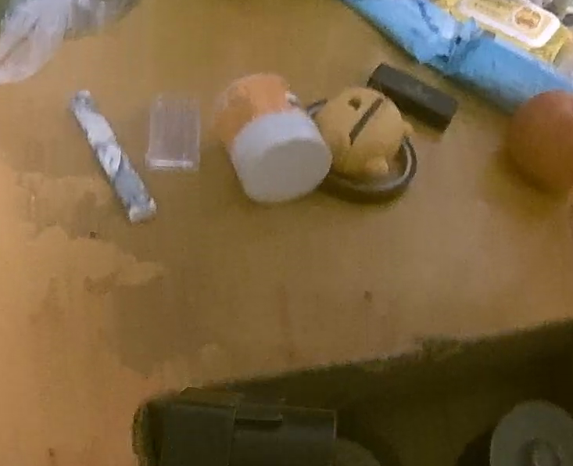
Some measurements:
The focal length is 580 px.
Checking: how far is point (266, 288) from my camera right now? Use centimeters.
31.9 cm
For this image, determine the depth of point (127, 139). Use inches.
14.6 in
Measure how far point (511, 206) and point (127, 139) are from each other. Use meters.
0.273 m
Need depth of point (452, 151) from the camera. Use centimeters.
42.9 cm
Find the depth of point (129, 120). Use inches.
15.1 in
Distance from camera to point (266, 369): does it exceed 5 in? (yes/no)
yes
